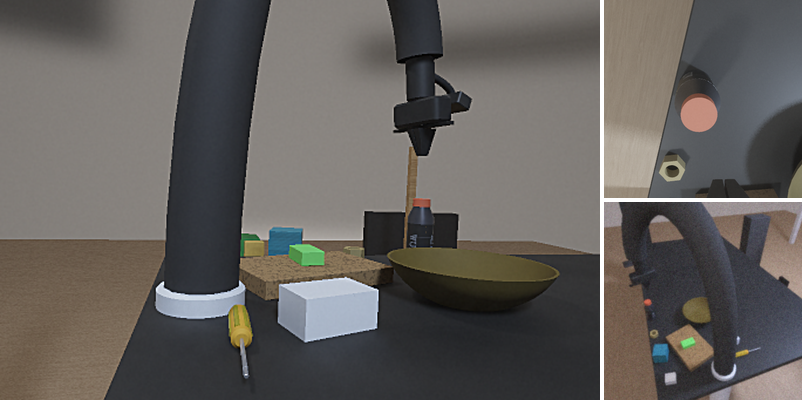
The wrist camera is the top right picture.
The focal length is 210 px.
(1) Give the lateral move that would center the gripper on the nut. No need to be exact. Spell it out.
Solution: Left five centimetres
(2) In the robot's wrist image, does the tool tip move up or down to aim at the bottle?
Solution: Up
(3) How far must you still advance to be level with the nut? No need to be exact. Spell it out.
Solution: Sixteen centimetres
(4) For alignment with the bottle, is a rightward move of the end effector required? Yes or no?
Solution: No
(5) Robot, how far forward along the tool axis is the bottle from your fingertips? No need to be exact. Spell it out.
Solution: Seven centimetres
